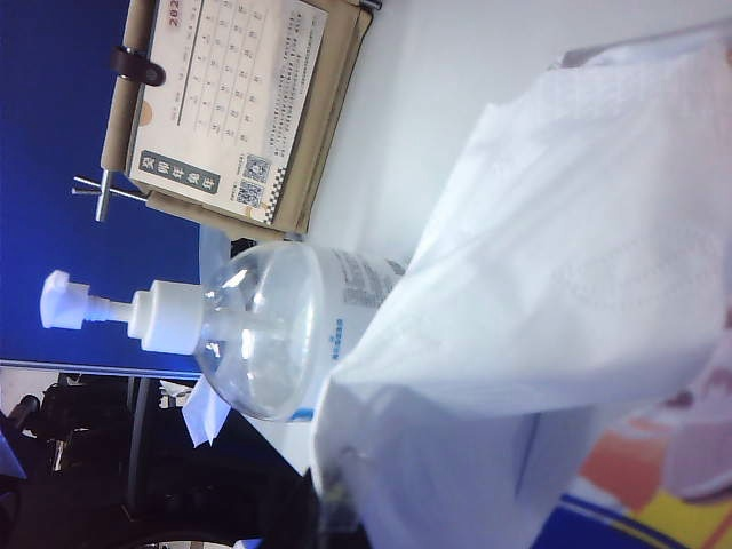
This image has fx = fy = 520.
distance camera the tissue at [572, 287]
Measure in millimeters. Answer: 170 mm.
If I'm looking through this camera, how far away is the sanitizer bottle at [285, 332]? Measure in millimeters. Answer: 226 mm.
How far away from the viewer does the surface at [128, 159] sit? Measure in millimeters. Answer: 397 mm.
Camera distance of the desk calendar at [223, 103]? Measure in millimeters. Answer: 380 mm.
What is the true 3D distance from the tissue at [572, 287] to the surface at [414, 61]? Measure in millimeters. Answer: 193 mm.
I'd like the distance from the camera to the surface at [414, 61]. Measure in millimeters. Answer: 307 mm.
